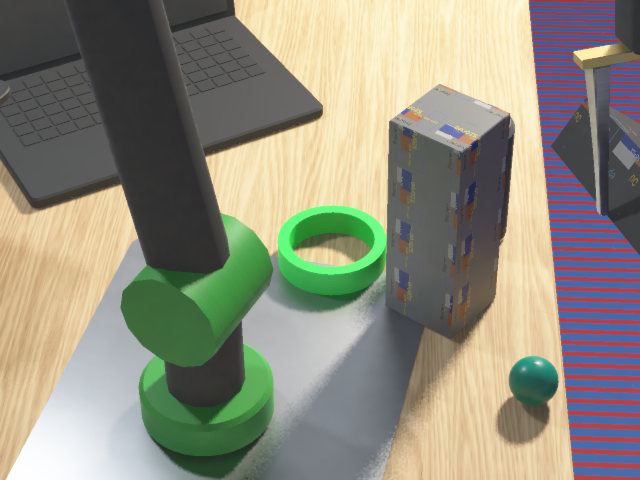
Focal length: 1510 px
* **deeper object, the laptop at pixel (x=64, y=109) vs the box at pixel (x=445, y=208):** laptop
* **3D dist the point at (x=240, y=43) to the box at pixel (x=445, y=208) (metres):** 0.50
* **depth at the point at (x=307, y=80) (metres):** 1.57
* **the ball at pixel (x=533, y=380) ↔ the point at (x=450, y=253) distance (metres):** 0.12
* **closest between the point at (x=260, y=367) and the point at (x=187, y=1):** point at (x=260, y=367)
* **the point at (x=240, y=43) or the ball at pixel (x=533, y=380) in front:** ball at pixel (x=533, y=380)
